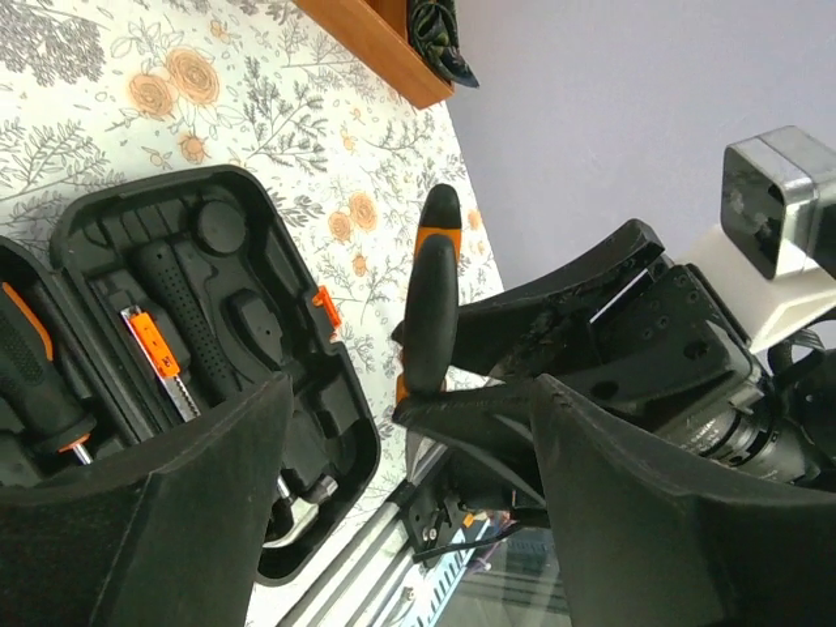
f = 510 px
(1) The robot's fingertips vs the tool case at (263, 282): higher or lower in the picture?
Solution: lower
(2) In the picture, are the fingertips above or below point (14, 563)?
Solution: above
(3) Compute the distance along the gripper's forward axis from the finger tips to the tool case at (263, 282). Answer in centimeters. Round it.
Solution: approximately 17 cm
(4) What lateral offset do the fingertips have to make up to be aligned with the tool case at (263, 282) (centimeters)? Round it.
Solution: left by 11 cm
